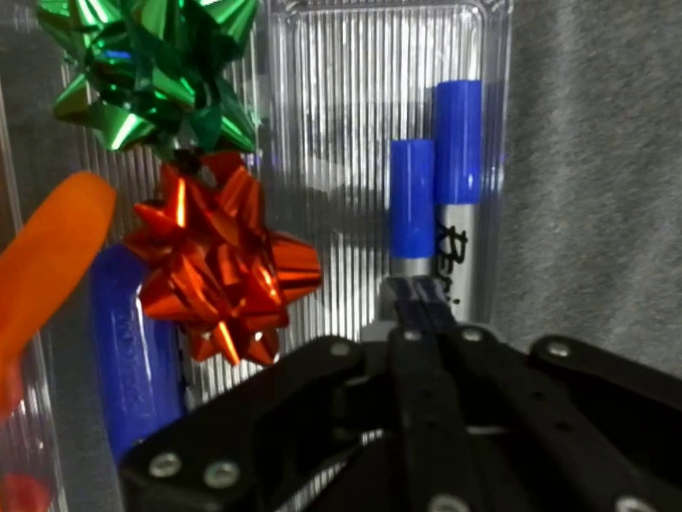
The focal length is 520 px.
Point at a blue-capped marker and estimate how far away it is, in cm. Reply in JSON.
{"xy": [413, 247], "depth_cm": 19.7}
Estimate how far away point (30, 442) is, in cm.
19.9
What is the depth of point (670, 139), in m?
0.203
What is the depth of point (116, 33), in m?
0.138
